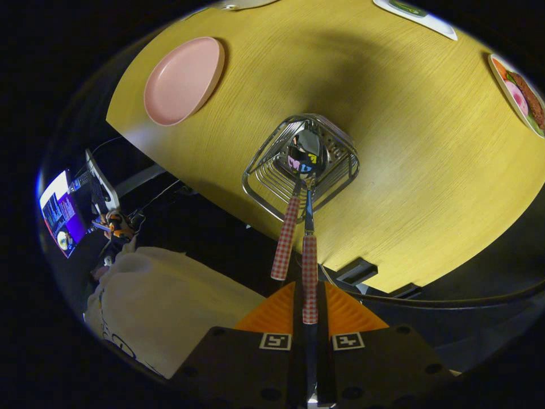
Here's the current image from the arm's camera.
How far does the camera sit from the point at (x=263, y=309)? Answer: 9.5 cm.
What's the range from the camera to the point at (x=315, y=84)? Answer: 17.8 cm.
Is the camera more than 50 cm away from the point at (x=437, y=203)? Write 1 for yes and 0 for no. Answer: 0
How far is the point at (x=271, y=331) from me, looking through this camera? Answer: 7.2 cm.
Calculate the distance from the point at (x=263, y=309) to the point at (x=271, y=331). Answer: 2.4 cm.
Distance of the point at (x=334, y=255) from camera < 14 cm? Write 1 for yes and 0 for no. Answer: 0
